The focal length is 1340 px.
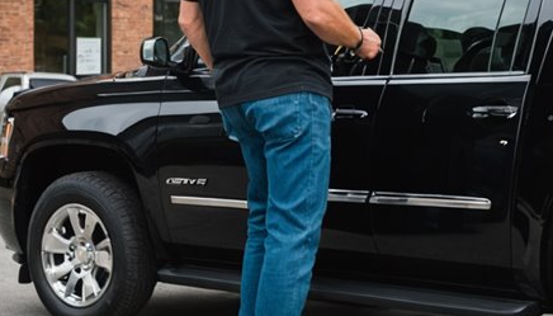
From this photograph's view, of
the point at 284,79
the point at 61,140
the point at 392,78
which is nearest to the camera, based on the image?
the point at 284,79

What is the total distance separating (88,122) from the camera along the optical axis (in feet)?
22.8

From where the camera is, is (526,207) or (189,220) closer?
(526,207)

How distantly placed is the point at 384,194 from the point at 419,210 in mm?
193

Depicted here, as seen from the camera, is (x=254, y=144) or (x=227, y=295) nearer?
(x=254, y=144)

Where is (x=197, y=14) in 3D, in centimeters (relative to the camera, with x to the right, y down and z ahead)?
(-32, -58, 543)

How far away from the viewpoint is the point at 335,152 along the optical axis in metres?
6.02

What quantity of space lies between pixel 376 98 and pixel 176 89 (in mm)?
1174

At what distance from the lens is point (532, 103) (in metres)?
5.42

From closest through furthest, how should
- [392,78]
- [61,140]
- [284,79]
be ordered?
[284,79], [392,78], [61,140]

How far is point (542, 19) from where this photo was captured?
5.55 metres

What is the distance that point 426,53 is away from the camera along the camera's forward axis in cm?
590

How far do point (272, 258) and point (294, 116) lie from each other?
21.4 inches

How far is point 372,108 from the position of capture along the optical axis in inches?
233

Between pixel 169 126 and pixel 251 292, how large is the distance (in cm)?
151

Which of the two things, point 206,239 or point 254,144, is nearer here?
point 254,144

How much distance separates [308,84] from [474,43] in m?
1.08

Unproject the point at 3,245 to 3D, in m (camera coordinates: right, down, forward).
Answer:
(-2.12, 0.68, 10.69)

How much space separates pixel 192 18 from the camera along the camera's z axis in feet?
17.9

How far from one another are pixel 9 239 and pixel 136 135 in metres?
1.18

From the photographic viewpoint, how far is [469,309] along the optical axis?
542cm

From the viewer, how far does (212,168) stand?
21.0 feet

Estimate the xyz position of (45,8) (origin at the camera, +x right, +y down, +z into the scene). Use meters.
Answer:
(-4.18, -2.72, 24.57)
